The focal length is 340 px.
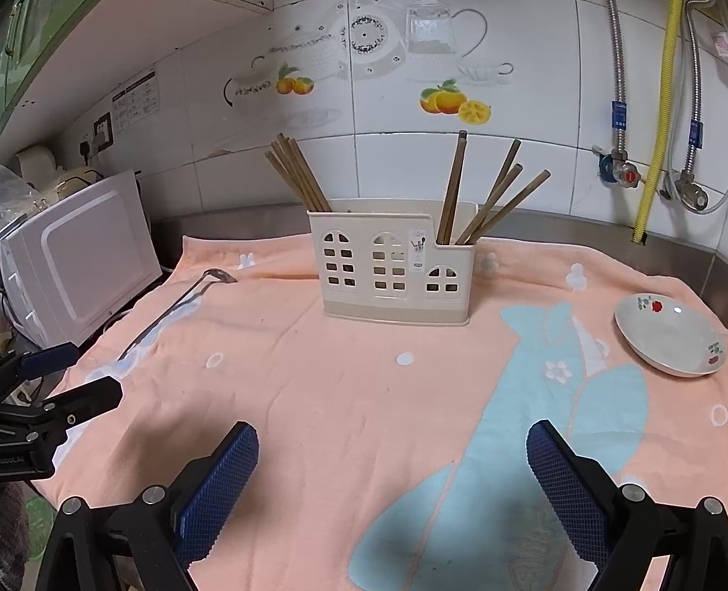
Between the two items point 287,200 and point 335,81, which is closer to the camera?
point 335,81

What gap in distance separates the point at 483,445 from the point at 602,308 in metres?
0.310

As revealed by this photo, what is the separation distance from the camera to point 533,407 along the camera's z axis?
281 mm

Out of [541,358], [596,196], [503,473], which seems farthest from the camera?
[596,196]

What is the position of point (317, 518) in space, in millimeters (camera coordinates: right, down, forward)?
(-38, 165, 209)

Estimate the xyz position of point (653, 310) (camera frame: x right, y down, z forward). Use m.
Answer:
(0.424, 0.009, 0.360)

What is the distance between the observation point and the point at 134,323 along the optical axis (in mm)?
463

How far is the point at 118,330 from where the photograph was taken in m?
0.460

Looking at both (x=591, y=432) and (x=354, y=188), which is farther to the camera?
(x=354, y=188)

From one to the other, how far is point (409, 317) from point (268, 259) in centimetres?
28.7

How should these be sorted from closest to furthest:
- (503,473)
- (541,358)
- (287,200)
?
1. (503,473)
2. (541,358)
3. (287,200)

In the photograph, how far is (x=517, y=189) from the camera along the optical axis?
0.440 meters

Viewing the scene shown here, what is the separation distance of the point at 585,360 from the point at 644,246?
0.790 ft

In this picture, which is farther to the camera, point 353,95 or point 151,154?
point 151,154

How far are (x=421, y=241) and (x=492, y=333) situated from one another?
0.144 metres

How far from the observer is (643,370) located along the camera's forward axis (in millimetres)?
290

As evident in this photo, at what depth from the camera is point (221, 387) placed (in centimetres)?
34.1

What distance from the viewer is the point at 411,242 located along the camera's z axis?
0.360 meters

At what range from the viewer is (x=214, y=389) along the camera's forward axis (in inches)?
13.34

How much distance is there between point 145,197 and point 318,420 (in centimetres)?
66.7

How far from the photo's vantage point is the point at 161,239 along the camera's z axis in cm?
64.1

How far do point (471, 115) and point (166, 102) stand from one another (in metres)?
0.566

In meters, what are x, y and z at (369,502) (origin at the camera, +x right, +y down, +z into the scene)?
(0.002, 0.155, 0.219)
